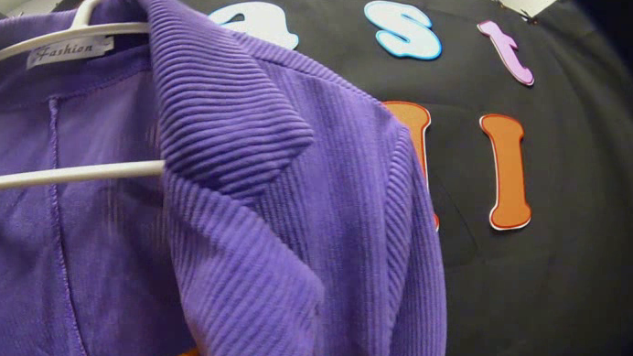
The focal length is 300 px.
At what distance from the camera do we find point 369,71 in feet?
2.134

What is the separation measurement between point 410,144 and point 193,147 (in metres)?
0.131

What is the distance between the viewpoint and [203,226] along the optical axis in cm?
8.7

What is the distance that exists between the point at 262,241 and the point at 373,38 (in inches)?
29.55

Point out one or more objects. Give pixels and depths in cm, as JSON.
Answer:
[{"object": "purple corduroy jacket", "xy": [226, 187], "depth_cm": 9.1}]

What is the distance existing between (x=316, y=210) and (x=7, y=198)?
16.0 cm

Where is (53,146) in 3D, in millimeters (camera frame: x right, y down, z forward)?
(-133, -26, 107)

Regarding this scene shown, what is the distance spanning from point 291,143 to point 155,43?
0.238 feet

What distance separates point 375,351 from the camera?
11.9 cm

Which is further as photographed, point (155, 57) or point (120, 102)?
point (120, 102)

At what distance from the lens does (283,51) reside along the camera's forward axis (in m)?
0.160

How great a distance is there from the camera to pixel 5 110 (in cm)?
9.2

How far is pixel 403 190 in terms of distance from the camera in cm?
15.3

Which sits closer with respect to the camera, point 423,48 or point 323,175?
point 323,175

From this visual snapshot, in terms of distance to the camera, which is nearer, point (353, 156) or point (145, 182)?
point (145, 182)

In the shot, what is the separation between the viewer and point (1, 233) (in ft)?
0.267

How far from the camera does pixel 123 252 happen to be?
0.113 m

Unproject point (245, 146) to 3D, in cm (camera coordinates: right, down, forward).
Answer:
(-2.2, -1.2, 9.2)
